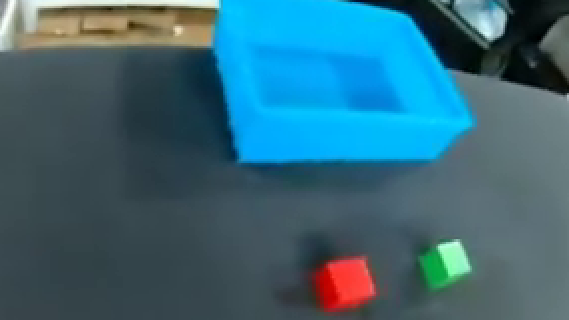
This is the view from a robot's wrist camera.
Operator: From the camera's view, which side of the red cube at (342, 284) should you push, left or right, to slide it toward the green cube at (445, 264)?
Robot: Left
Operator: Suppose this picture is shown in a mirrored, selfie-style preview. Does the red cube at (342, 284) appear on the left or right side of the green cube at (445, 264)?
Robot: Right
